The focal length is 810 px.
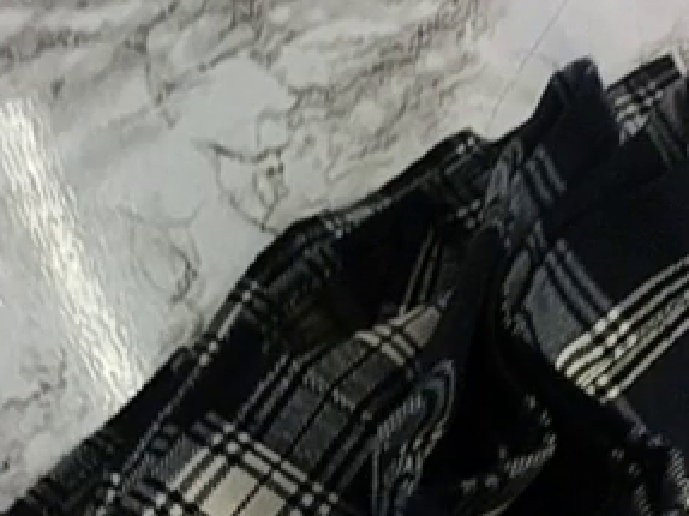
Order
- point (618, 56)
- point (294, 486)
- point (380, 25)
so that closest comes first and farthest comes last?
1. point (294, 486)
2. point (380, 25)
3. point (618, 56)

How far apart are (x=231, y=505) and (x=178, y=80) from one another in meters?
0.161

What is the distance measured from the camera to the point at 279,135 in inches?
11.67

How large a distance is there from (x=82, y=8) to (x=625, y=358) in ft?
0.737

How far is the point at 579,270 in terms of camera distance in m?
0.209

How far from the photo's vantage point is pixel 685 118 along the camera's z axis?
0.693 ft

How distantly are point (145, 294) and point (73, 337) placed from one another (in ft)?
0.093

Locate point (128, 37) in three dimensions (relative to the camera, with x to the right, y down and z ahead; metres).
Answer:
(-0.081, -0.082, 0.287)

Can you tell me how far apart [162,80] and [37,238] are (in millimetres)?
74

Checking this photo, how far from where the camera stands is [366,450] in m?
0.211

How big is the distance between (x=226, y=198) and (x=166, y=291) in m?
0.040

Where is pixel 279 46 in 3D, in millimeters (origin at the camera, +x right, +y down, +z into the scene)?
(-25, -82, 306)

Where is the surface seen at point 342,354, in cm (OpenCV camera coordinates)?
(-0.1, 2.6, 22.1)

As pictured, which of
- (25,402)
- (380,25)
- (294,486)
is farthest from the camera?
(380,25)

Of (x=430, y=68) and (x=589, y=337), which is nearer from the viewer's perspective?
(x=589, y=337)

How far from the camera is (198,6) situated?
0.299 metres

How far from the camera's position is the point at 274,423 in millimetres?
212

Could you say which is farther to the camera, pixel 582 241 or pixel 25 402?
pixel 25 402

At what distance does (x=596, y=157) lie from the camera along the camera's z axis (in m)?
0.212

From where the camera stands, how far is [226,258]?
0.278 m

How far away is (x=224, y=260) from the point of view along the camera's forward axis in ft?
0.912

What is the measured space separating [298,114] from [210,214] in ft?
0.176
